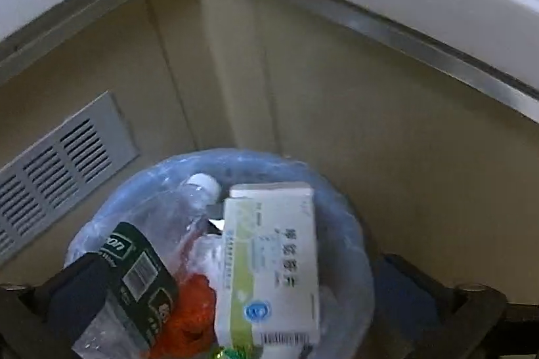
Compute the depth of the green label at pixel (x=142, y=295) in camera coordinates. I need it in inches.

14.7 in.

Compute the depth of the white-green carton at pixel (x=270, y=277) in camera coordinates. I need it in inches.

14.9 in.

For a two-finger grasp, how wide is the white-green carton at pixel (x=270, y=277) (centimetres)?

7.4 cm.

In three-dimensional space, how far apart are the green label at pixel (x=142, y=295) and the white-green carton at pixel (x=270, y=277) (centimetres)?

10.2 cm.

